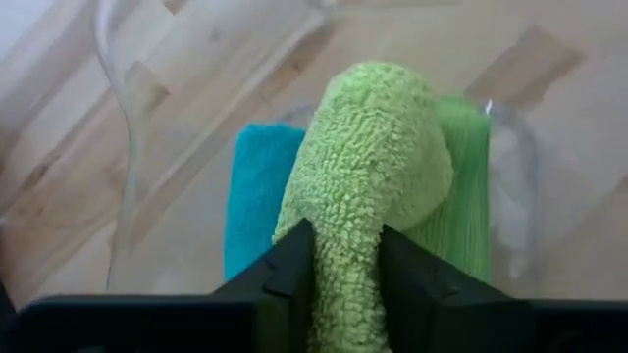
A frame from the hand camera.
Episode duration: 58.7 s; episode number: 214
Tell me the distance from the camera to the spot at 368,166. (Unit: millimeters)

approximately 91 millimeters

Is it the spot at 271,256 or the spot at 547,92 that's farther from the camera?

the spot at 547,92

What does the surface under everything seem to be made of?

Wood, or something wood-patterned

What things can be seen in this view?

Green and teal cloths, a clear container, dark gripper fingers, a wood-patterned surface

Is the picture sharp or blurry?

The picture is rather soft and blurry, especially around the dark gripper at the bottom.

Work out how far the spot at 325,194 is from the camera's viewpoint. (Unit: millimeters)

approximately 91 millimeters

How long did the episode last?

58.7 s

